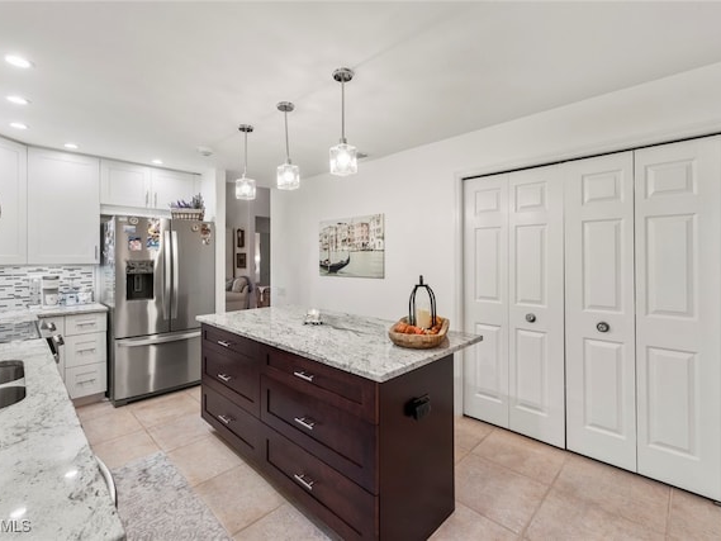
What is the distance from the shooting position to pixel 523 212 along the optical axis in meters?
2.75

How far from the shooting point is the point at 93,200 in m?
3.44

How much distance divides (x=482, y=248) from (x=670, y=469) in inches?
70.4

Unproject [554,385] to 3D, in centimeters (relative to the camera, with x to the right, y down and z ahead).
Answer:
(140, 84, 263)

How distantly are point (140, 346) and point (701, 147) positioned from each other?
14.6 feet

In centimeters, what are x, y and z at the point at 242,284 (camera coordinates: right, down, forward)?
(-180, 21, 535)

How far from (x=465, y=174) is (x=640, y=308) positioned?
152 cm

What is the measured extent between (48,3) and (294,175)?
1296 mm

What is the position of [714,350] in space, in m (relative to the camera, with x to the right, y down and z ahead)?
(1.96, 0.44, 2.05)

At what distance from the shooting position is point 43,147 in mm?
3138

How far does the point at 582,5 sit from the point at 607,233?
4.58ft

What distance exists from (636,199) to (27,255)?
4783mm

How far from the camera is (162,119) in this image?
256 cm

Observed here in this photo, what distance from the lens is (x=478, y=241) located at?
2.99 meters

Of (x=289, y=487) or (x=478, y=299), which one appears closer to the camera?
(x=289, y=487)

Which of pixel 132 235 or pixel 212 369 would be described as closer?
pixel 212 369

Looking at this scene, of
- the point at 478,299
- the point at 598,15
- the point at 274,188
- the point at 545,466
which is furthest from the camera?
the point at 274,188

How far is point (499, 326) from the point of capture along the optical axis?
2897 millimetres

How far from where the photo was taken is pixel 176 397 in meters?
3.50

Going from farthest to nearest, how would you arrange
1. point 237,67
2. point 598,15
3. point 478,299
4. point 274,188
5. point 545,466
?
point 274,188 → point 478,299 → point 545,466 → point 237,67 → point 598,15

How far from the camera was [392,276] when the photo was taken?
11.5 ft

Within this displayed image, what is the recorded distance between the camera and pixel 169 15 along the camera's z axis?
1.51 metres

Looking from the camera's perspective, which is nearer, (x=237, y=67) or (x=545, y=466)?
(x=237, y=67)
